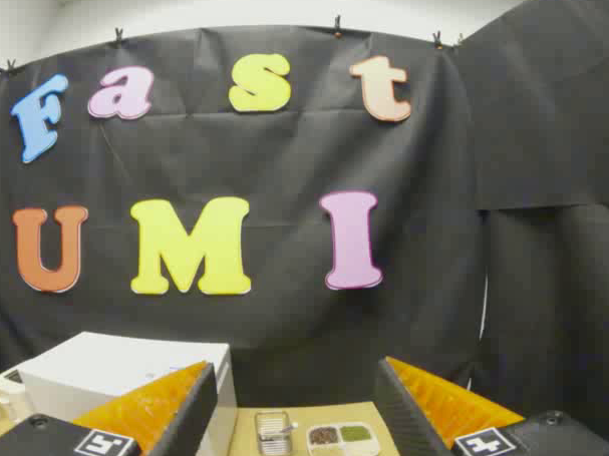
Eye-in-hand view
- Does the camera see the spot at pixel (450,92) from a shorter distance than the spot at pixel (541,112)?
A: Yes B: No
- B
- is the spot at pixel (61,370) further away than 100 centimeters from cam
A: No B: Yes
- A
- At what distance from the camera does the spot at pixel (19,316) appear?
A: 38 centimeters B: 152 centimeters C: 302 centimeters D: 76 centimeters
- D
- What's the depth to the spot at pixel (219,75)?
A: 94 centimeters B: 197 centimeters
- A
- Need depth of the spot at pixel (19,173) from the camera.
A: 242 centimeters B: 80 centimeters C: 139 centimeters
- B
